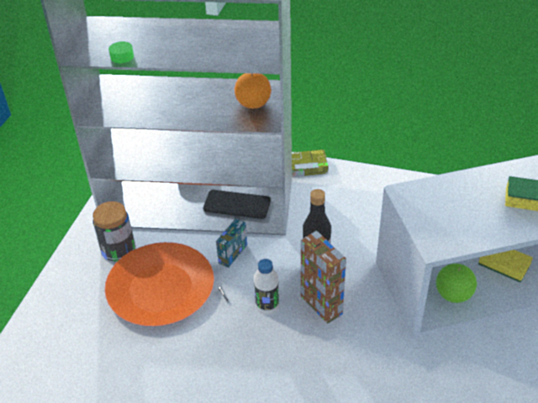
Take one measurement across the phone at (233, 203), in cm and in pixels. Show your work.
Physical size ≈ 15.5 cm
Edges: (205, 200), (268, 208)
Size in the image = √((268 − 205)² + (208 − 200)²) = 64 px
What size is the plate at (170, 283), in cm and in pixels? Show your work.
Physical size ≈ 23.1 cm
Edges: (105, 283), (213, 283)
Size in the image = 213 − 105 = 108 px
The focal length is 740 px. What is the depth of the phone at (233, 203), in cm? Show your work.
Depth = focal length × physical size ÷ size in the image = 740 × 15.5 ÷ 64 = 179.2 cm
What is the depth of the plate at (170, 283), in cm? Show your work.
Depth = focal length × physical size ÷ size in the image = 740 × 23.1 ÷ 108 = 158.3 cm
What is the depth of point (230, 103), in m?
1.56
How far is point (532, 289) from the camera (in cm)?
153.9
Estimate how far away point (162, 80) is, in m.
1.63
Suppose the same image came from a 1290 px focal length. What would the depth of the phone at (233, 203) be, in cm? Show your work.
Depth = focal length × physical size ÷ size in the image = 1290 × 15.5 ÷ 64 = 312.4 cm
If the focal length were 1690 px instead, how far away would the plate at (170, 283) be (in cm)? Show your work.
Depth = focal length × physical size ÷ size in the image = 1690 × 23.1 ÷ 108 = 361.5 cm
